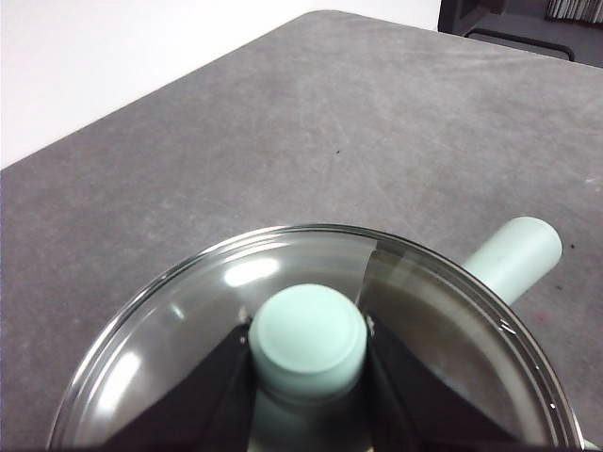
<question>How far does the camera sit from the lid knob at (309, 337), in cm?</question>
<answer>About 10.5 cm</answer>
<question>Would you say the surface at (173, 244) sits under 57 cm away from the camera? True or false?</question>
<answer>True</answer>
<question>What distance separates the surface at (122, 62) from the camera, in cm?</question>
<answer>About 53.9 cm</answer>
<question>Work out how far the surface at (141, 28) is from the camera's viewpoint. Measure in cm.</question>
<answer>About 54.2 cm</answer>
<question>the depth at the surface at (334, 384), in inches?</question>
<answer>About 3.9 in</answer>
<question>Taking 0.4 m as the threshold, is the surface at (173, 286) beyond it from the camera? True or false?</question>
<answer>False</answer>
